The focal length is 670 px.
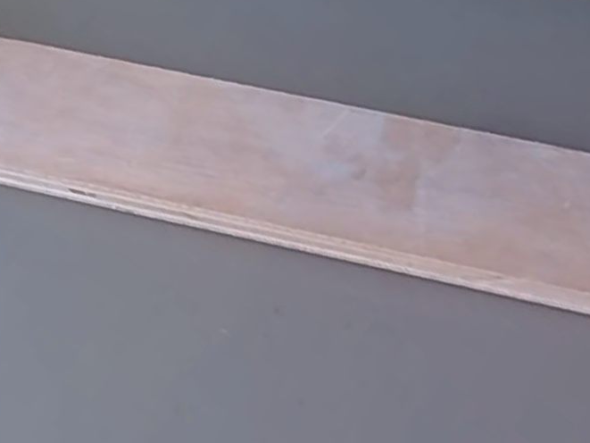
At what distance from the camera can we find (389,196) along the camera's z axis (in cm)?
30.1

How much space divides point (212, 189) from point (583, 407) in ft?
1.746

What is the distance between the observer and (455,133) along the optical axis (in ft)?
1.055

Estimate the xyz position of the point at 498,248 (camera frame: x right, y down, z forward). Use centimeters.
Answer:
(8.2, 0.9, 29.9)

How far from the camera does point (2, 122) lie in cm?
28.7

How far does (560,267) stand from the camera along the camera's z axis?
0.984ft

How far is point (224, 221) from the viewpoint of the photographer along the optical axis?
291 millimetres

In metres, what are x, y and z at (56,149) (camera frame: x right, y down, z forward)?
(-0.106, -0.032, 0.286)

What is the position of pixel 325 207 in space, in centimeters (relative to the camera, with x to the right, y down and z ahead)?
(1.1, -0.7, 29.4)

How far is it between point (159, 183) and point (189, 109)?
0.136 ft

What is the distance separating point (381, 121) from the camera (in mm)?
320

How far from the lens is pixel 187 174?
0.292 meters

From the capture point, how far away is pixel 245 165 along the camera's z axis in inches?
11.71

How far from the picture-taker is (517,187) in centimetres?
31.5
